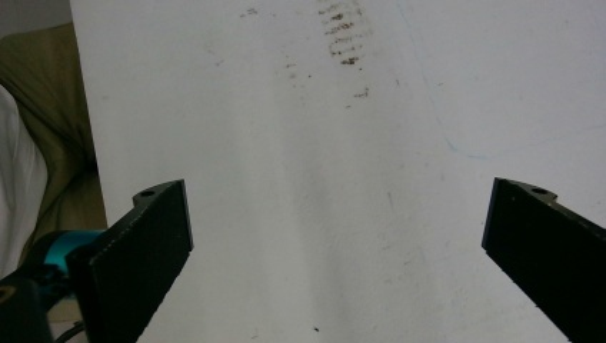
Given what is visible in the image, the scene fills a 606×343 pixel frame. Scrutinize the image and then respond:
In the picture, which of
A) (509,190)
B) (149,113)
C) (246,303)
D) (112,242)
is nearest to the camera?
(112,242)

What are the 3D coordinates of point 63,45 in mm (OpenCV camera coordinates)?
(-317, -167, 409)

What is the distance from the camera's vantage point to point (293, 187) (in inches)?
10.50

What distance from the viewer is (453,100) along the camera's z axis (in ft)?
0.92

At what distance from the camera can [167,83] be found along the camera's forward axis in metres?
0.28

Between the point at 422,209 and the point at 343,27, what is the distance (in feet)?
0.59

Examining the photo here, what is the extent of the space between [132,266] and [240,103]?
0.736 ft

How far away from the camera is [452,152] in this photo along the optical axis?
0.897 ft

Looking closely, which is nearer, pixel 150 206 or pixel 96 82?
pixel 150 206

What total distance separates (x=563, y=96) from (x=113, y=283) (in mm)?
366

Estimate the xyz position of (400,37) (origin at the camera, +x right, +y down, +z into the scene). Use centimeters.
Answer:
(9.2, -12.4, 28.8)

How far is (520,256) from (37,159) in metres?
0.48

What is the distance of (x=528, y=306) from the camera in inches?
10.03

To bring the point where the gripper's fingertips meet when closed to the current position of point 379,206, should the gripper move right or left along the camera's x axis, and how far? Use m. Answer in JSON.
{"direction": "right", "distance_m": 0.057}

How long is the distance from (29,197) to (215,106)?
10.42 inches

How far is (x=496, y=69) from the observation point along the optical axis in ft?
0.94

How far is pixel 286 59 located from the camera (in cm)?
28.4

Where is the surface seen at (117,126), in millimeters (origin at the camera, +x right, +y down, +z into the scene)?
(-164, -39, 274)

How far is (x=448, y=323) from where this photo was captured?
9.91 inches

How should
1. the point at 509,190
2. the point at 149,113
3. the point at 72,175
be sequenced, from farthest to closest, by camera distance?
1. the point at 72,175
2. the point at 149,113
3. the point at 509,190

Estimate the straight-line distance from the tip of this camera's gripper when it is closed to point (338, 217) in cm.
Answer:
15.6

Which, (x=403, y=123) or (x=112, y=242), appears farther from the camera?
(x=403, y=123)

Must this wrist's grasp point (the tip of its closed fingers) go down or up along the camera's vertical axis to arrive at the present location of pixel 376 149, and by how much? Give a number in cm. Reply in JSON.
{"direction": "up", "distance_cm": 2.6}

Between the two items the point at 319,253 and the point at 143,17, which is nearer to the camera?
the point at 319,253

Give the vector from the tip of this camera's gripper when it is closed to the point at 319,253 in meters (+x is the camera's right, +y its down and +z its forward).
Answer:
(0.005, 0.062, 0.146)

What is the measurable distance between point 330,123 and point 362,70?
5.8 cm

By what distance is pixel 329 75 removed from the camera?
28.2 centimetres
